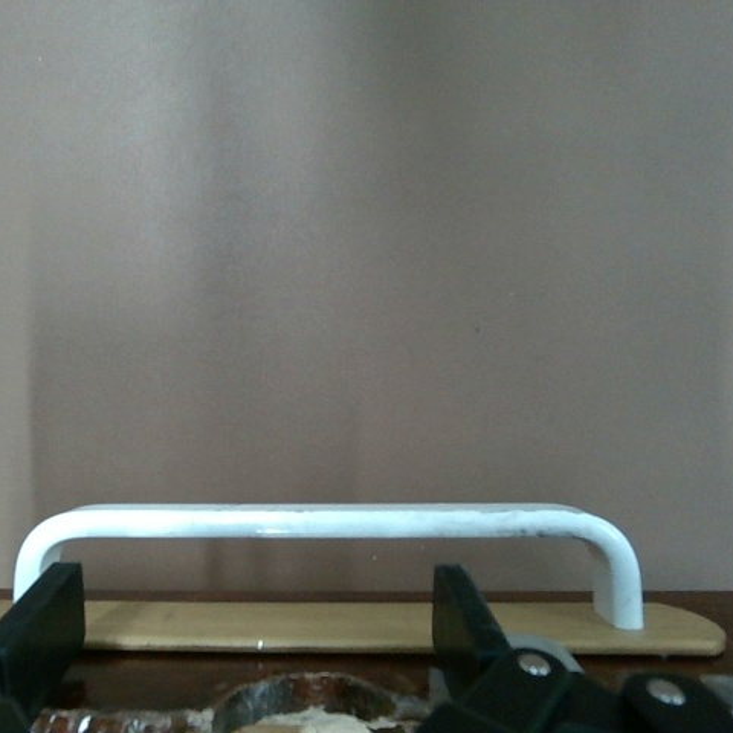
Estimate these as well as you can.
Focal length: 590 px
The side of the gripper that the handle at (322, 521) is on is the right.
